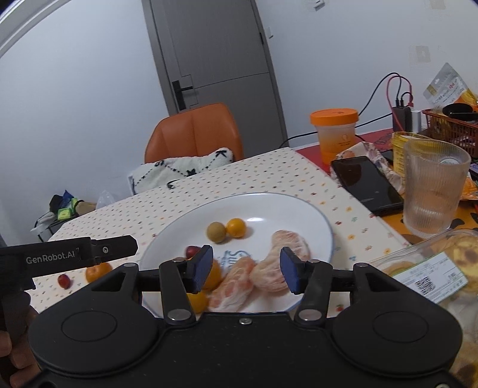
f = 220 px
1. Suppose the image were accidentally flipped top-to-bottom. On which side of centre would the black phone then be, right or left?
Right.
2. If the orange-lidded cup and the tan longan are sorted by x with reverse=False, which ends up last, the tan longan or the orange-lidded cup?
The orange-lidded cup.
3. If one person said the black phone is left of the tan longan and another said the tan longan is left of the black phone, which claim would be right, the second claim or the first claim?
The second claim.
4. Turning the photo upside down by spinning it 180 degrees, on which side would the orange-lidded cup appear, right or left?
Left.
5. If a depth image from this camera shows near things brighter, would the tan longan appear darker than the orange-lidded cup?
No.
